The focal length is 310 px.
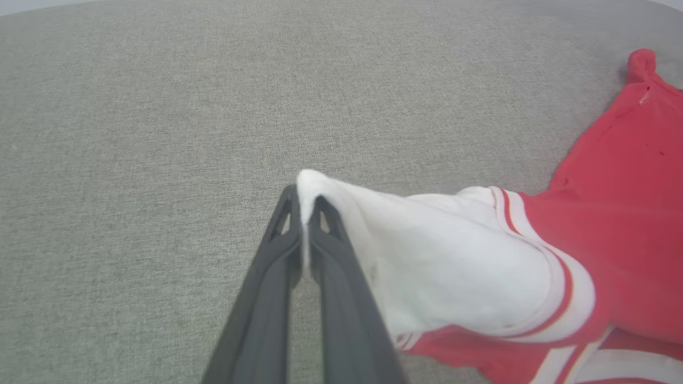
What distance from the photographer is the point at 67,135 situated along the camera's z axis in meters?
0.204

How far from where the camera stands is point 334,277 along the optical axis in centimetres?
6.8

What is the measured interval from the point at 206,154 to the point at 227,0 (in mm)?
242

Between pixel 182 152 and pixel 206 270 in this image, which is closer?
pixel 206 270

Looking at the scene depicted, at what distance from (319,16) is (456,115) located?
190 millimetres

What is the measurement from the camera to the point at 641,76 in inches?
11.15

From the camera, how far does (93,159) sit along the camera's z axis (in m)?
0.195

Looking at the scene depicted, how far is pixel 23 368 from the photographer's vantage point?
0.448ft

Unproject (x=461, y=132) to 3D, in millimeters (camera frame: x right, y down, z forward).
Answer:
(93, -46, 239)

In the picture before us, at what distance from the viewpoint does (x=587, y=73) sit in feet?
0.985

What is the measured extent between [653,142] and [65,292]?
42.8cm

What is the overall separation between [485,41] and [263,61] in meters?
0.231

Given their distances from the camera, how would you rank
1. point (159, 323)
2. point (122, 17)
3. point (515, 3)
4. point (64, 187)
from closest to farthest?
point (159, 323)
point (64, 187)
point (122, 17)
point (515, 3)

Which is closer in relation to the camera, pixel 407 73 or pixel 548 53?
pixel 407 73

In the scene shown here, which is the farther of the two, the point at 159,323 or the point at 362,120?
the point at 362,120

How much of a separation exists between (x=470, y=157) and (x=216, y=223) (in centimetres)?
18.1

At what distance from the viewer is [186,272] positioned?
16.6 centimetres

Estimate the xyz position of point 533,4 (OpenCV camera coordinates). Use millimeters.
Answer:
(253, -246, 389)

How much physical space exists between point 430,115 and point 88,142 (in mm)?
257

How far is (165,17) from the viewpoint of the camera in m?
0.304

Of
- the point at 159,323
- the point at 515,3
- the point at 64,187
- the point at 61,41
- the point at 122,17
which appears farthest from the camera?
the point at 515,3

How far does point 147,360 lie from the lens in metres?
0.147

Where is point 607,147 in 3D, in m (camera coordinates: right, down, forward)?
(0.212, -0.035, 0.247)
